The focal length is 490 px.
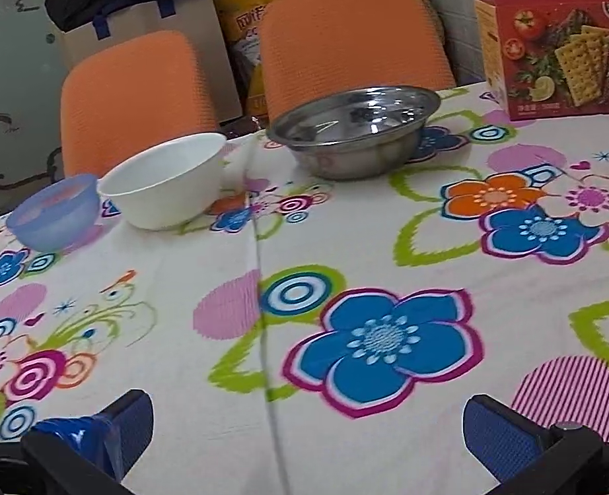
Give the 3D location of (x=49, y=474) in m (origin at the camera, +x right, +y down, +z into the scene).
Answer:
(-0.043, 0.037, 0.067)

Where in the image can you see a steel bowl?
(354, 129)

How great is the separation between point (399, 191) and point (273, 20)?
72.3cm

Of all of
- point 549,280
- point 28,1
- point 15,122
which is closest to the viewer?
point 549,280

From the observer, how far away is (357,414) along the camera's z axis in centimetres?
19.4

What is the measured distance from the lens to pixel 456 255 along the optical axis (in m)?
0.271

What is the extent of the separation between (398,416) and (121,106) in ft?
3.097

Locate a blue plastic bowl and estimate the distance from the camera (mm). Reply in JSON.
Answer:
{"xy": [55, 217], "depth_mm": 390}

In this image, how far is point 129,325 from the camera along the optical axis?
290 millimetres

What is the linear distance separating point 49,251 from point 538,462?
45.2 cm

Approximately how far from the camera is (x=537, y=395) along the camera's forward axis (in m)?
0.175

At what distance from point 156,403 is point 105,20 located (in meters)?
1.208

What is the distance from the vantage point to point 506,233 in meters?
0.277

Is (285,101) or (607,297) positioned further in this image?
(285,101)

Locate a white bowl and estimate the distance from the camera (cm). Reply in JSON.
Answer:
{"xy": [166, 187], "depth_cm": 35.7}

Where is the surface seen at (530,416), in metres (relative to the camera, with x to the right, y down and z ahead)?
(0.087, 0.064, 0.168)

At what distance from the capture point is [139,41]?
926mm

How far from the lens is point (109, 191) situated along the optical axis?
404 millimetres

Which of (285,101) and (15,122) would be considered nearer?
(285,101)

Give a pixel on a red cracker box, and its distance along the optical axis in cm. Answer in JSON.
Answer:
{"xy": [594, 35], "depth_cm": 36.3}

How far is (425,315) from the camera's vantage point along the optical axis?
23.4 cm
